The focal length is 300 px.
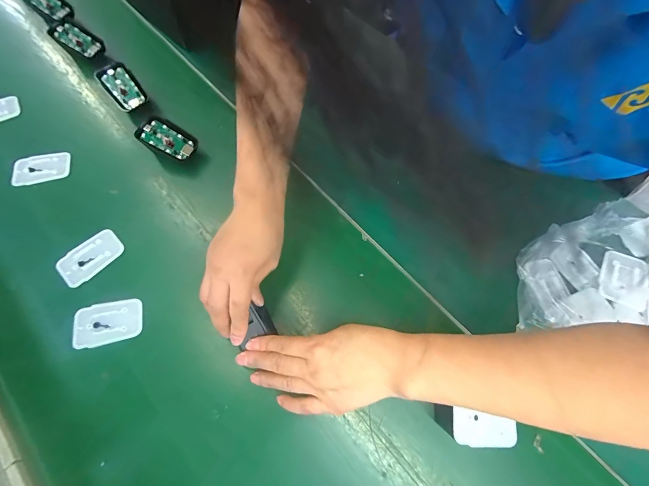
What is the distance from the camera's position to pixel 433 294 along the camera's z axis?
336 millimetres

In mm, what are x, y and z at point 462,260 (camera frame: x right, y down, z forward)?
(157, 20, 343)

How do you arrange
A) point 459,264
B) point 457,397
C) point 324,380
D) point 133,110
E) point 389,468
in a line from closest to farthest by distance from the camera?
point 457,397 → point 324,380 → point 389,468 → point 459,264 → point 133,110

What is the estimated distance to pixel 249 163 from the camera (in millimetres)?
301

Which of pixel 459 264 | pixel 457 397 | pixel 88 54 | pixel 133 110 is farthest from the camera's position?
pixel 88 54

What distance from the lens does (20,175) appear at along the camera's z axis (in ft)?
1.30

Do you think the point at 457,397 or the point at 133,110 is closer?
the point at 457,397

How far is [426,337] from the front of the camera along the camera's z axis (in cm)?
24.9

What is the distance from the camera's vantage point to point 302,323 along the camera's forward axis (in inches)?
13.78

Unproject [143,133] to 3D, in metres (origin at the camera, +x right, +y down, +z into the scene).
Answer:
(-0.231, -0.140, 0.387)

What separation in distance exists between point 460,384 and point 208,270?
0.23 meters

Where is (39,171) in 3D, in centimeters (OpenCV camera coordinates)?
(-37.5, -9.4, 39.7)

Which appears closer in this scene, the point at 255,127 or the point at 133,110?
the point at 255,127

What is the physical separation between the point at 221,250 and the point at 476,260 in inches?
10.83

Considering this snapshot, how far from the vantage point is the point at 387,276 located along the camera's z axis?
1.178 feet

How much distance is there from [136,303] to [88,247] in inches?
3.72

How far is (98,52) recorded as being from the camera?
0.47 meters

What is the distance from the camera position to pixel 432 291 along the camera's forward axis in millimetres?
338

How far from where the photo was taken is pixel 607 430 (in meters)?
0.18

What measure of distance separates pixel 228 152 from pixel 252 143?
156 mm

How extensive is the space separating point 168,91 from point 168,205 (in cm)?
18.6

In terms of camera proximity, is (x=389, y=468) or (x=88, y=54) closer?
(x=389, y=468)

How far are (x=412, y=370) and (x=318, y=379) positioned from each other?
0.08 m
